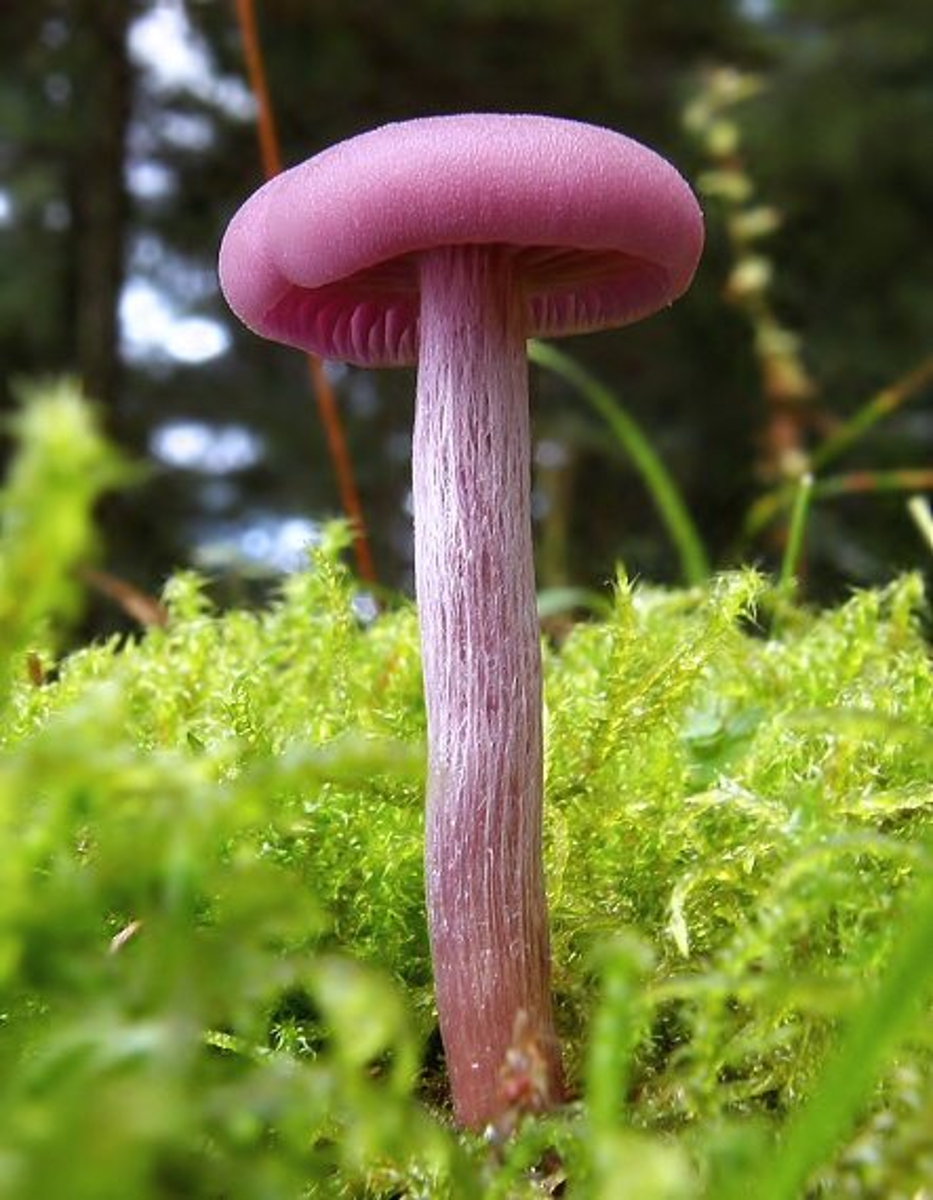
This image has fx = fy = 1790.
between the purple mushroom at (x=466, y=325) and the spot at (x=653, y=752) which is further from camera Answer: Between the purple mushroom at (x=466, y=325) and the spot at (x=653, y=752), the object deeper in the scene is the spot at (x=653, y=752).
Estimate how far from the lens the spot at (x=468, y=956) is. Measure in cm. Answer: Relative to the camera, the spot at (x=468, y=956) sits at a depth of 13.2 cm.
Is the mushroom cap at (x=451, y=198) more than 22 cm from where the picture was taken? Answer: no
what is distance between the mushroom base at (x=483, y=689) and the purple mushroom at (x=466, y=325)
Measure in cm. Answer: The distance separating the mushroom base at (x=483, y=689) and the purple mushroom at (x=466, y=325) is roughly 2.8 cm.
What is the depth value of the mushroom base at (x=483, y=689), in cm? Answer: The range from the camera to the mushroom base at (x=483, y=689) is 13.5 cm.
What's the depth of the spot at (x=611, y=196) in this frame, in cm? Answer: The camera is separated from the spot at (x=611, y=196) by 12.4 cm.
So how far away from us is the spot at (x=342, y=182) in this picture, in cm? Answer: In this image, the depth of the spot at (x=342, y=182) is roughly 12.3 cm.
